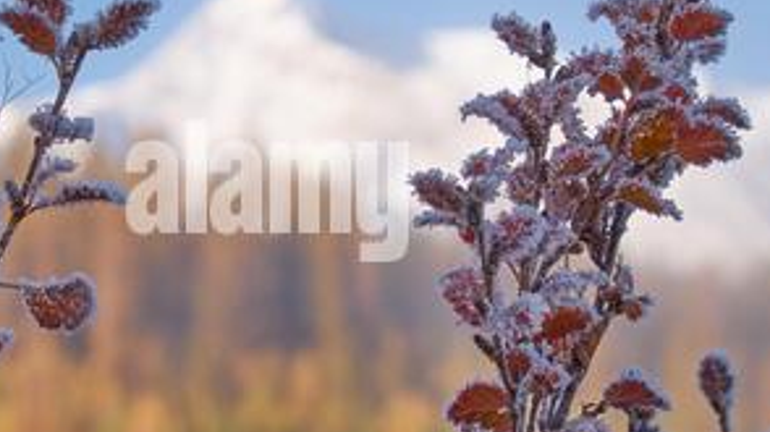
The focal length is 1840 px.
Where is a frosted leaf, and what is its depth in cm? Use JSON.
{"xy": [82, 195], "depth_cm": 43.0}
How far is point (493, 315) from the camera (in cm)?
41.3
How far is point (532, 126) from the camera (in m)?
0.45
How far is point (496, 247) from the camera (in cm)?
41.8
